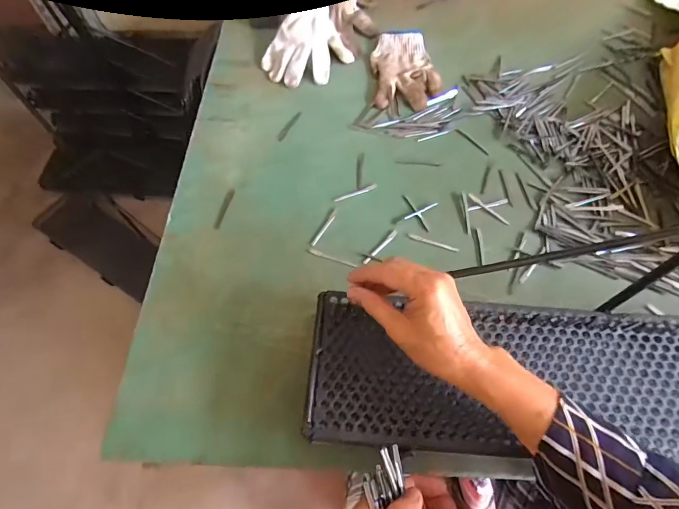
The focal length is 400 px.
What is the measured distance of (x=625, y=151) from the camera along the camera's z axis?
0.61 meters

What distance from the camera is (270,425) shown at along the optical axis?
16.59 inches

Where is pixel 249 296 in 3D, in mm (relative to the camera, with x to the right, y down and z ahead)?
(-111, 52, 497)

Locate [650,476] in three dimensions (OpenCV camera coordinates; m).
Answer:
(0.206, 0.147, 0.265)

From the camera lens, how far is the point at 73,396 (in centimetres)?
97.2

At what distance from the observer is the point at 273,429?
1.373 ft

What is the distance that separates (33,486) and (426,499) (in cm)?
101.4

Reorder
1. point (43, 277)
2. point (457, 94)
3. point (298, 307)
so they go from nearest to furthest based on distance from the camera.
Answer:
point (298, 307) → point (457, 94) → point (43, 277)

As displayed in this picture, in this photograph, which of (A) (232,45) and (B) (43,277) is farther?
(B) (43,277)

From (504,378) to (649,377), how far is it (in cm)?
19.0

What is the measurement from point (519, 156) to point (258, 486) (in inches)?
34.76

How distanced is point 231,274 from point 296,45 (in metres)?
0.42

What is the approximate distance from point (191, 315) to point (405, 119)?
438 millimetres

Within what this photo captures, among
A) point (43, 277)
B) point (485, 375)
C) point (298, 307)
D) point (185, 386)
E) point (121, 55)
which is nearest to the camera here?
point (485, 375)

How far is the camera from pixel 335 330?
0.42 meters

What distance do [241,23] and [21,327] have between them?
115.0cm

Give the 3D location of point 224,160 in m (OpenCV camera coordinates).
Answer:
(-0.170, -0.139, 0.594)

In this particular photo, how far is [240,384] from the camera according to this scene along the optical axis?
444 mm

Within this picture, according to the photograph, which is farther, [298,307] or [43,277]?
[43,277]

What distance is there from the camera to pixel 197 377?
0.44 m

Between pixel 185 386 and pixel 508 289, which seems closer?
pixel 185 386

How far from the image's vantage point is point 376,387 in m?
0.39

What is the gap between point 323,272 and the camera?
0.51 metres
